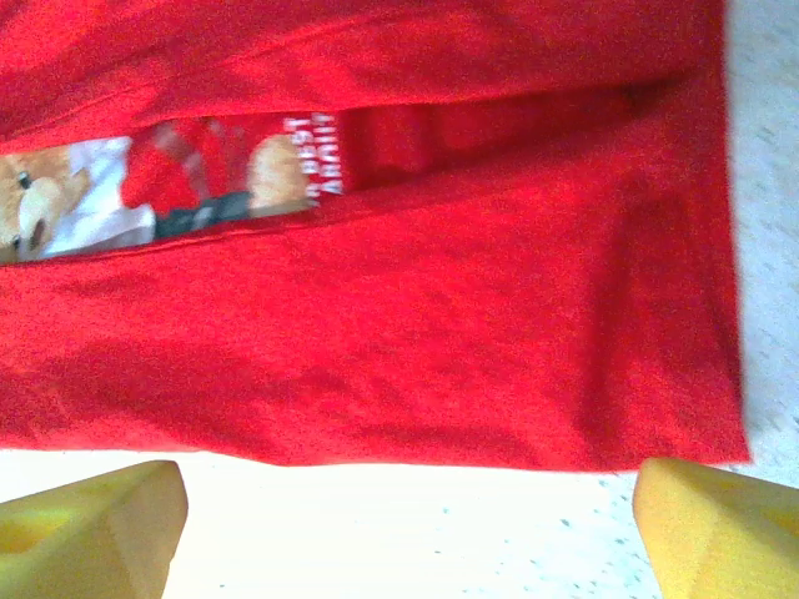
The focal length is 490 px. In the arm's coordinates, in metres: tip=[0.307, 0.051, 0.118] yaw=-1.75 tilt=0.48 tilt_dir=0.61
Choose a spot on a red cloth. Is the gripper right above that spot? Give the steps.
Red cloth: pixel (512, 300)
Spot straight below the gripper: (494, 368)
Gap right in the picture ≈ 0.006 m
Gap up in the picture ≈ 0.027 m
Picture right, in the arm's axes = (cos(yaw), sin(yaw)) = (cos(-1.75), sin(-1.75)) = (-0.178, -0.984)
Picture up, in the arm's axes = (-sin(yaw), cos(yaw)) = (0.984, -0.178)
Move = gap right · picture right + gap up · picture up = 0.006 · (-0.178, -0.984) + 0.027 · (0.984, -0.178) = (0.025, -0.011) m
Target = tip + move = (0.307, 0.051) + (0.025, -0.011) = (0.332, 0.040) m
Distance to move = √(0.025² + (-0.011)²) = 0.027 m
Lined up (within 0.02 m)? 0.027 ≥ 0.02, so no
